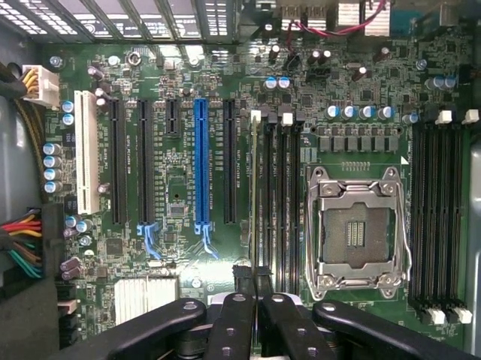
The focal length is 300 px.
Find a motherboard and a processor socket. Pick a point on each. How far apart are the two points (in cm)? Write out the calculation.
Motherboard: pixel (271, 154), depth ≈ 22.3 cm
Processor socket: pixel (356, 239), depth ≈ 22.7 cm
Gap across the image ≈ 9.3 cm
Depth gap = 22.7 - 22.3 = 0.4 cm
Distance = √(gap across the image² + depth gap²) = √(9.3² + 0.4²) = 9.3 cm
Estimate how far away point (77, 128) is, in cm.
20.5
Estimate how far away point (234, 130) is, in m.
0.220
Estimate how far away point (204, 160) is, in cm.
21.7
